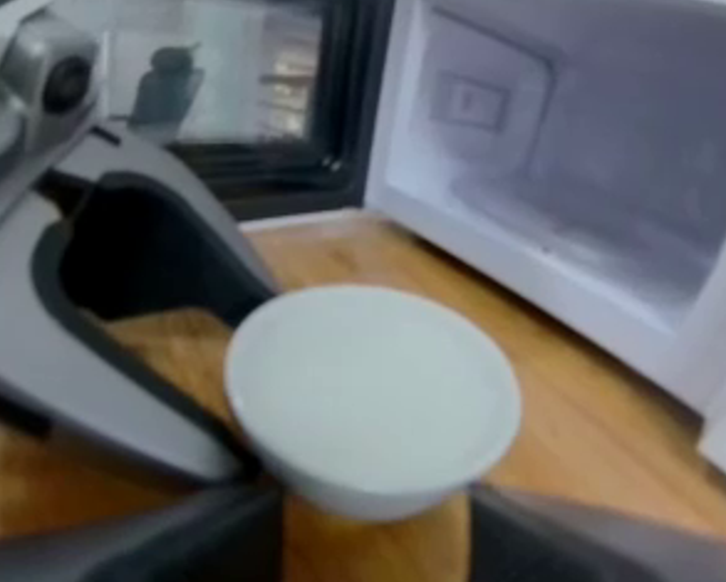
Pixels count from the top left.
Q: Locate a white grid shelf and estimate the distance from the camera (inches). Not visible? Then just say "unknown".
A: unknown
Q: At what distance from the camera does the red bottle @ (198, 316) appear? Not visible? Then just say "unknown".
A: unknown
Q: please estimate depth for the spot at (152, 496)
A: 4.8 inches
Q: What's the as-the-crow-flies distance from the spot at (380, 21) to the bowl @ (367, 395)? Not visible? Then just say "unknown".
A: 12.3 inches
